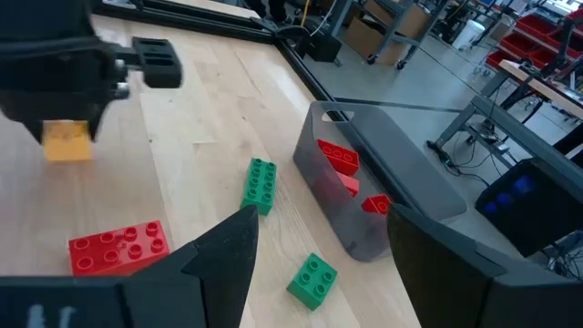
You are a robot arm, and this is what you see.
To grasp the green block at (311, 285), the gripper must open about 31 millimetres.
The camera's distance to the red block at (112, 253) comes out to 218 millimetres.
The camera is separated from the green block at (311, 285) by 261 millimetres.
